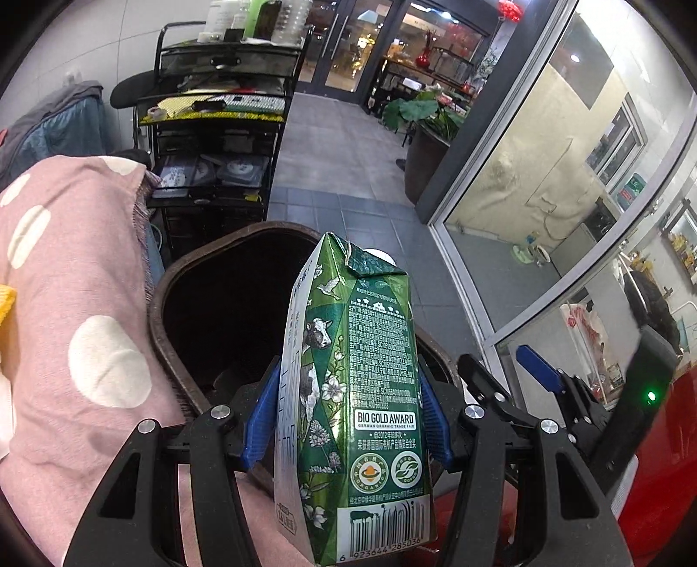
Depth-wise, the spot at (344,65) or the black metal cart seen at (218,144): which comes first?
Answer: the black metal cart seen at (218,144)
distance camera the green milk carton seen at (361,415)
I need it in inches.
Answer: 2.8 inches
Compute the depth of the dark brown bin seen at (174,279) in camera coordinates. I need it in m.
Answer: 0.208 meters
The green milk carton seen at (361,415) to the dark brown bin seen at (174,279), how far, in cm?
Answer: 21.9 centimeters
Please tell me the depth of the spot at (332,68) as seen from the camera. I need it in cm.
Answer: 287.9 centimeters
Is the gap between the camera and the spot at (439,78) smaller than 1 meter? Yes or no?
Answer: no
